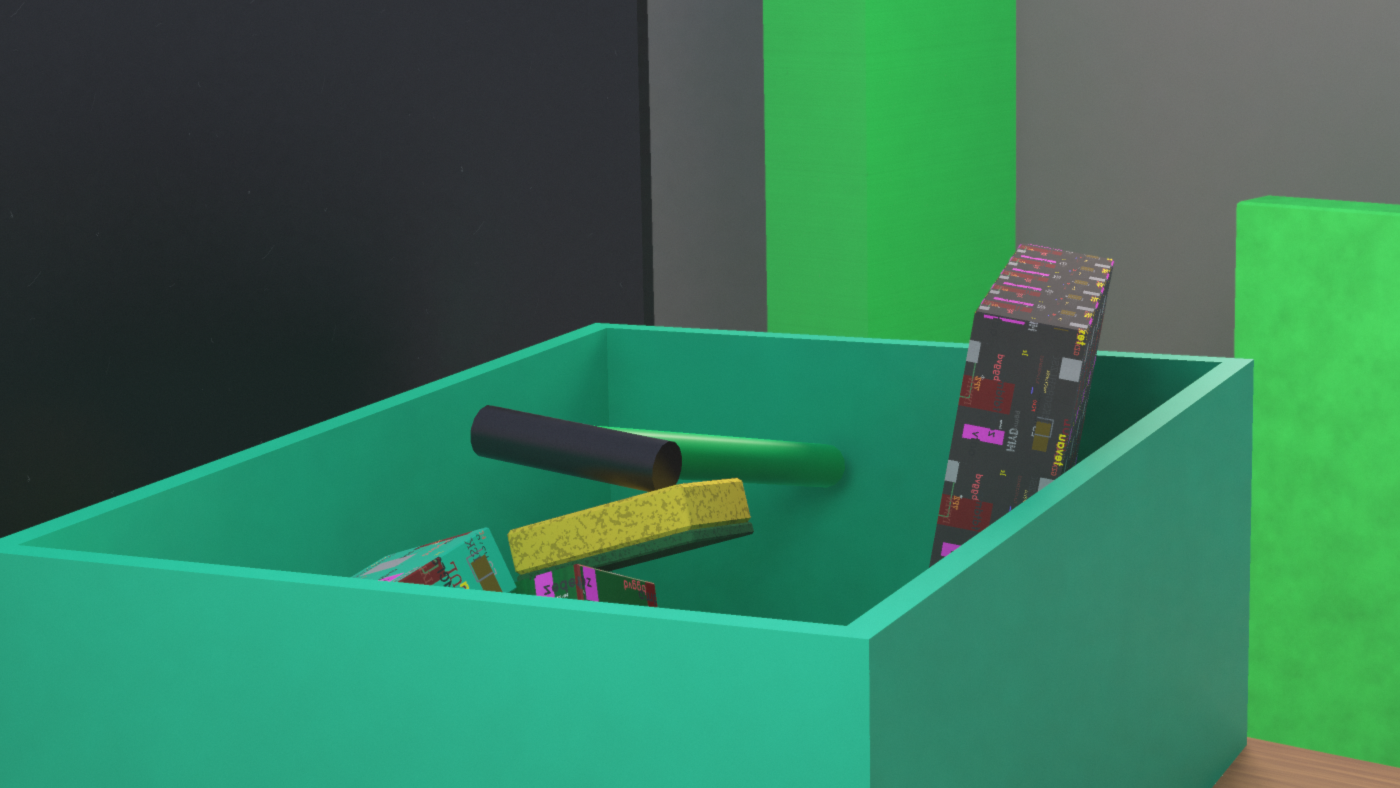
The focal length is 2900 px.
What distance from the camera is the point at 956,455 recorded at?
1.34 m

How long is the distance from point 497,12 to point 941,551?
0.59 metres

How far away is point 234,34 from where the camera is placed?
1.69 meters

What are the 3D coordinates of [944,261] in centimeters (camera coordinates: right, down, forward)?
(37.4, -20.2, 443.5)

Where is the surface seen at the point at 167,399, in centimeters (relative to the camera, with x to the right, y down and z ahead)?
(-31.0, 0.3, 169.2)

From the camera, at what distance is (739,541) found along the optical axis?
5.644ft

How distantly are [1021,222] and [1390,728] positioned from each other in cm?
119.5

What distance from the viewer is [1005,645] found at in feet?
3.94

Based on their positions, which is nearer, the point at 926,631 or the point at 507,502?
the point at 926,631

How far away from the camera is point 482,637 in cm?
111.7

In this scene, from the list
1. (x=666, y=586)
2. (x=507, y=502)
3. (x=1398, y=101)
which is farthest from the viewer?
(x=1398, y=101)

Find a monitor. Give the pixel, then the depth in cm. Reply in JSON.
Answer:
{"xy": [295, 216], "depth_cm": 172.8}

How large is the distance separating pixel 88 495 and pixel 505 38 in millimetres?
387

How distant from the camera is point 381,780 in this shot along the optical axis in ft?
3.76

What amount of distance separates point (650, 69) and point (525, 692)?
4057 millimetres

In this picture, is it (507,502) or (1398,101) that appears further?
(1398,101)

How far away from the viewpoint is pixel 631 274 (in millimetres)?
1891

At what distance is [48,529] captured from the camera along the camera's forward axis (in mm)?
1244
